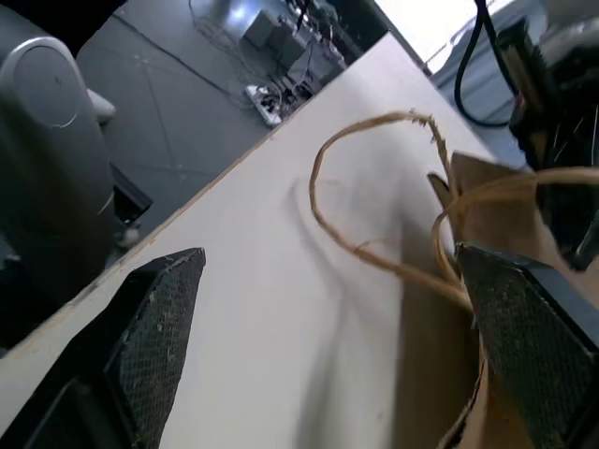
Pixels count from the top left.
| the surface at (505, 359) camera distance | 8 centimeters |
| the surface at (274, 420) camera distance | 11 centimeters |
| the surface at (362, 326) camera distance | 17 centimeters |
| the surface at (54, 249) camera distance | 37 centimeters |
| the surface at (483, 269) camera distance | 9 centimeters |
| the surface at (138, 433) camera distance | 6 centimeters |
